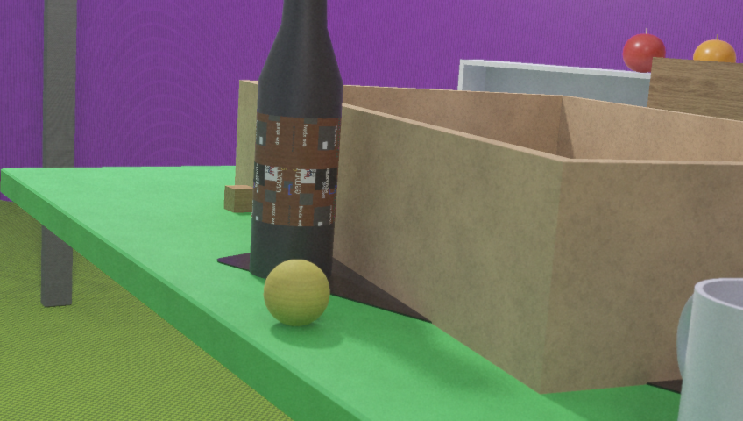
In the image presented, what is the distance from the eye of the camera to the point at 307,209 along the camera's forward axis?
0.690 m

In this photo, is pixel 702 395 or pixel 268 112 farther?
pixel 268 112

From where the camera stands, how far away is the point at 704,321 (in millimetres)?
410

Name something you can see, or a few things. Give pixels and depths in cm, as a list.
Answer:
- mug (711, 352): 40.5 cm
- block (238, 198): 94.7 cm

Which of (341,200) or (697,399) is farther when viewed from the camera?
(341,200)

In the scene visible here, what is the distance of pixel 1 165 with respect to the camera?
168.34 inches

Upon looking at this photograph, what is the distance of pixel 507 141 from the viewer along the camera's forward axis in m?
1.154

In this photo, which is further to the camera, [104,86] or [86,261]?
[104,86]

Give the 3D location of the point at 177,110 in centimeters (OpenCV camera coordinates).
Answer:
(-75.7, -39.1, 388.4)

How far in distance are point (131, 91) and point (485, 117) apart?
3043mm

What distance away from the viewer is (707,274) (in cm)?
53.9

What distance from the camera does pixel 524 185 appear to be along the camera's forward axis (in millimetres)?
522

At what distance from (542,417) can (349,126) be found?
33.1 cm

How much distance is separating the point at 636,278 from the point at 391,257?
0.203 meters

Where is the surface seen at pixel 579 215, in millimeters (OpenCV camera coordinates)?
(104, 2, 499)

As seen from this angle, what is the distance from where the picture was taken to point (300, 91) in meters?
0.674

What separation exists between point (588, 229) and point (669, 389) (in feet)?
0.334

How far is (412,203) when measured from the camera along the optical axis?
64.9 cm
